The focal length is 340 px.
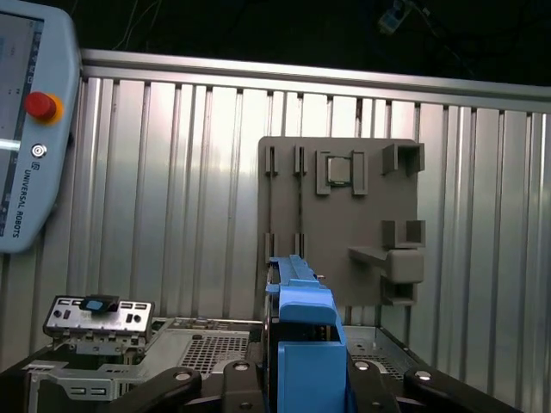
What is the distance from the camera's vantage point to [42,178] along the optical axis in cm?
39.4

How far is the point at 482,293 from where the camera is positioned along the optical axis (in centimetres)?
45.7

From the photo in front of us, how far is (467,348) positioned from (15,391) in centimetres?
49.9

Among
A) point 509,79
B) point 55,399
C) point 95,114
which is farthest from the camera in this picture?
point 509,79

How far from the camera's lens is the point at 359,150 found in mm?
442

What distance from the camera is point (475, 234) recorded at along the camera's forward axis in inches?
18.07

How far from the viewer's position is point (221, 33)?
1277 millimetres

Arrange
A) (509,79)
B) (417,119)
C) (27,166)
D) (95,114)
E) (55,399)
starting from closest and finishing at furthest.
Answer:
(55,399) → (27,166) → (95,114) → (417,119) → (509,79)

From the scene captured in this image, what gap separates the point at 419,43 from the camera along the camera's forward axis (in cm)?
132.0

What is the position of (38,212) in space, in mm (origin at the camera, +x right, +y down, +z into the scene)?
(-278, 1, 394)

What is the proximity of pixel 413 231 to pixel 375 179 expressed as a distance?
3.21 inches

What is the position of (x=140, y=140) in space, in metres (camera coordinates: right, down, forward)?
(-0.174, -0.091, 0.438)

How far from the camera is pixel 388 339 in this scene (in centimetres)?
39.6

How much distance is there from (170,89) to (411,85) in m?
0.321

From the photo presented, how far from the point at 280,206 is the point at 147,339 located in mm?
216

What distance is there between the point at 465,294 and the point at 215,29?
124.2 centimetres

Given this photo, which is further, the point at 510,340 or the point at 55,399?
the point at 510,340

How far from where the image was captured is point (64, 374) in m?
0.263

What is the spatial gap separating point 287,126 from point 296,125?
0.013 m

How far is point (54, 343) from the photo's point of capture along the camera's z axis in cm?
30.4

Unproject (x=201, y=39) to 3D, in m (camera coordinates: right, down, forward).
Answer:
(-0.281, -0.648, 1.274)

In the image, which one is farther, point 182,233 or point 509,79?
point 509,79

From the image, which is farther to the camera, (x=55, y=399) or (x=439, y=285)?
(x=439, y=285)
